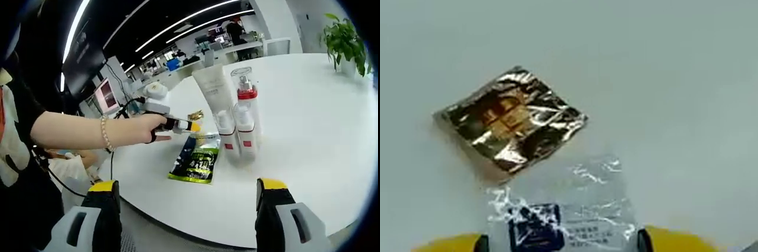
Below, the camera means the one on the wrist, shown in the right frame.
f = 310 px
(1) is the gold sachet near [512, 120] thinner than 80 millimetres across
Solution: yes
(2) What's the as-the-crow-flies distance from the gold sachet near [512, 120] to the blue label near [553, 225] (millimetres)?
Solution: 62
